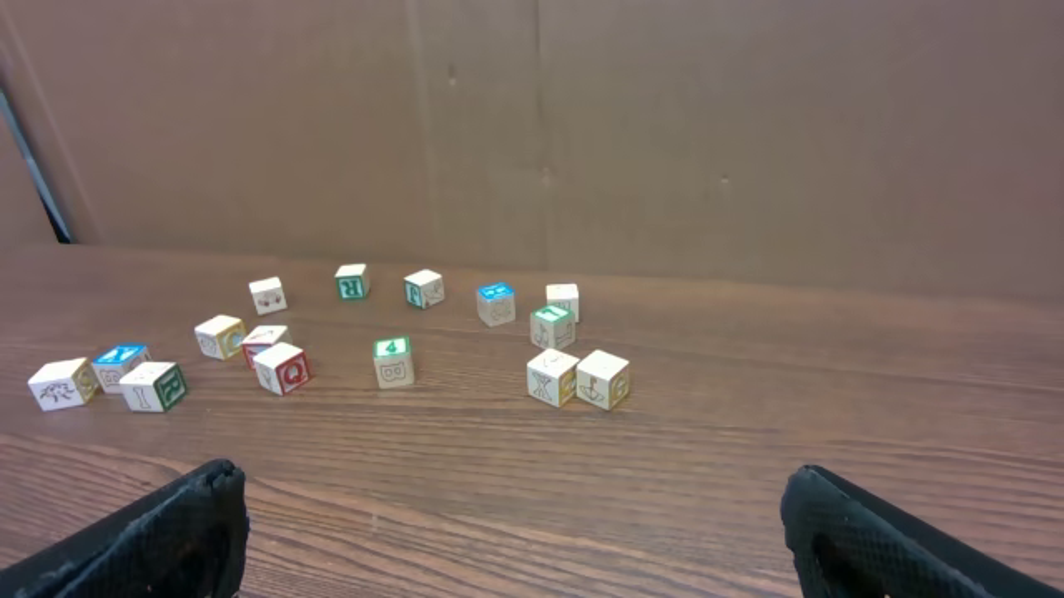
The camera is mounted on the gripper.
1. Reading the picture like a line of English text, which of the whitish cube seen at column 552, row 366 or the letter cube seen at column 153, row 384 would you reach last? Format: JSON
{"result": "the whitish cube"}
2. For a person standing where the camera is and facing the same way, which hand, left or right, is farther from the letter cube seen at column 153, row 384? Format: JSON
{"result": "right"}
